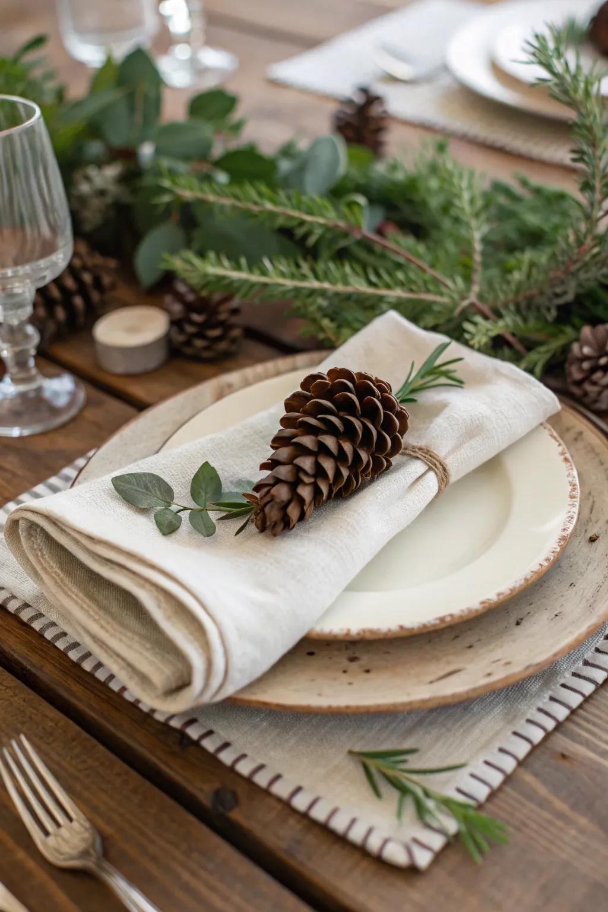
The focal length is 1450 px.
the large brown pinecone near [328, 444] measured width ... 61 millimeters
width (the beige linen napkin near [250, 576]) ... 116 millimeters
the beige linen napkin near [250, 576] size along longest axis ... 281 millimeters
